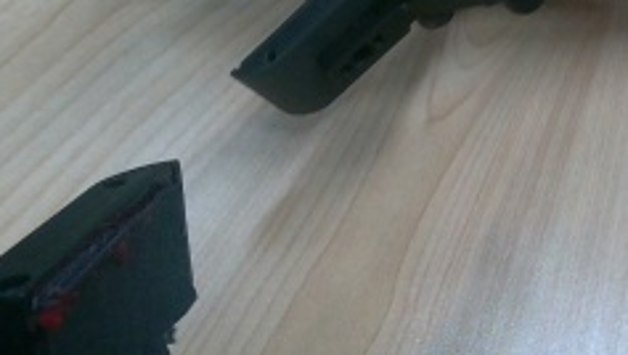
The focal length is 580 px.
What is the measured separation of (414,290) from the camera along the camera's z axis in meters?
0.15

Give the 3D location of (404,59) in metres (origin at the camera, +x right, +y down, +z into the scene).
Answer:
(0.033, -0.043, 0.205)

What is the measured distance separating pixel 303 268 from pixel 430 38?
0.11 meters

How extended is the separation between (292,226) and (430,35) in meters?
0.10

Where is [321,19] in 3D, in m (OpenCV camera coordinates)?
(0.002, -0.036, 0.130)

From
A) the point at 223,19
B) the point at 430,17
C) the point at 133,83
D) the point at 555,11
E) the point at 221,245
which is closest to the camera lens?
the point at 430,17

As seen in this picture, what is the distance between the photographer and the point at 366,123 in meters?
0.18

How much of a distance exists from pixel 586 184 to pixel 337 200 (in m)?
0.08

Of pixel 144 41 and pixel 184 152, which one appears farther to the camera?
pixel 144 41

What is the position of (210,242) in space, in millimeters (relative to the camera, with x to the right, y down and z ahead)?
(-26, 17, 156)

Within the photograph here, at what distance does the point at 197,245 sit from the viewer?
0.15 m

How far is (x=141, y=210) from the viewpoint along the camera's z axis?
77mm

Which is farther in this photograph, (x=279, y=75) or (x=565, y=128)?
(x=565, y=128)

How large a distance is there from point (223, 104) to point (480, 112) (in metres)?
0.09

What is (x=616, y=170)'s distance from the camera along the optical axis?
18.1 cm

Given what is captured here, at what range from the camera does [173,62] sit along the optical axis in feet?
0.63

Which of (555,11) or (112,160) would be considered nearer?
(112,160)

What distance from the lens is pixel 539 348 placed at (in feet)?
0.47

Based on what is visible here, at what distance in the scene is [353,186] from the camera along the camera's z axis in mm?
170

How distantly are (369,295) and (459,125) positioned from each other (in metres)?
0.07

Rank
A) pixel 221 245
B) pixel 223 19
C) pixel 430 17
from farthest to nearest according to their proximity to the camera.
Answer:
pixel 223 19, pixel 221 245, pixel 430 17

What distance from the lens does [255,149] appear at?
0.17 metres

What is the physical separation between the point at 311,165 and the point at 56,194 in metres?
0.07
